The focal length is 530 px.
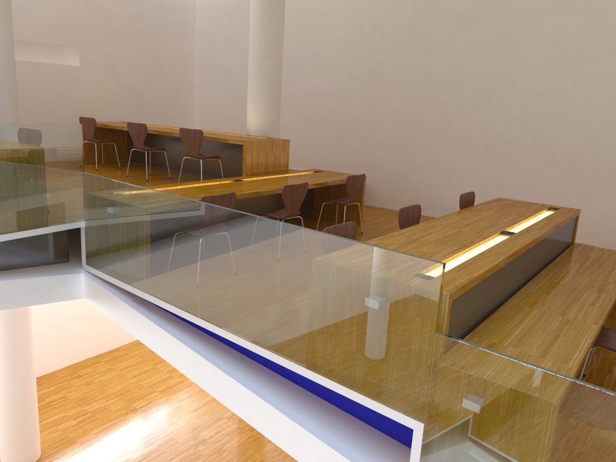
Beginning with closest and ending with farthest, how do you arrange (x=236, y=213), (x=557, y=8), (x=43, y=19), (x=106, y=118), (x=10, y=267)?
(x=236, y=213), (x=10, y=267), (x=557, y=8), (x=43, y=19), (x=106, y=118)

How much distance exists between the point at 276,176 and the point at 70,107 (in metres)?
3.87

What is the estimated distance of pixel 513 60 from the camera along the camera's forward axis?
21.0 ft

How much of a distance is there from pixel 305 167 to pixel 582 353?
20.5 feet

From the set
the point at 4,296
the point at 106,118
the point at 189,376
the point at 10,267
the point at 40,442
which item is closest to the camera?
the point at 189,376

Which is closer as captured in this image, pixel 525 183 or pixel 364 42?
pixel 525 183

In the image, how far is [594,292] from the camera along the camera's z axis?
356cm

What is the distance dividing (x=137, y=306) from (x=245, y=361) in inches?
41.1

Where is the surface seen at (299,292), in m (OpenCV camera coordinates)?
(-0.04, 0.33, 2.87)

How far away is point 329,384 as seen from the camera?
111 inches

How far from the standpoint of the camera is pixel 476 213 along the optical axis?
4.43 meters

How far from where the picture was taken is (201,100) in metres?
9.63

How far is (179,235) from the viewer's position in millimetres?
3513

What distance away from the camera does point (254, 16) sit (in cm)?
643

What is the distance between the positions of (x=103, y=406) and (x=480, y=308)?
6.39 m

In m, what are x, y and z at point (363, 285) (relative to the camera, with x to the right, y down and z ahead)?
(0.27, 0.26, 2.58)

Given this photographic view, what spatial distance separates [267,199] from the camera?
20.1 feet

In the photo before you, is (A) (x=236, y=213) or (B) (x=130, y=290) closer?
(A) (x=236, y=213)

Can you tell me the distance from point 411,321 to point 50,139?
3062 mm

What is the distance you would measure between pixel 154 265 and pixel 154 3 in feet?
21.3

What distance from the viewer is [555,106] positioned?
6.21 meters

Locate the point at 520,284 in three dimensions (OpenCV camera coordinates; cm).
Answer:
(143, 36, 357)

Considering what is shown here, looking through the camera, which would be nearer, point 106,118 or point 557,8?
point 557,8
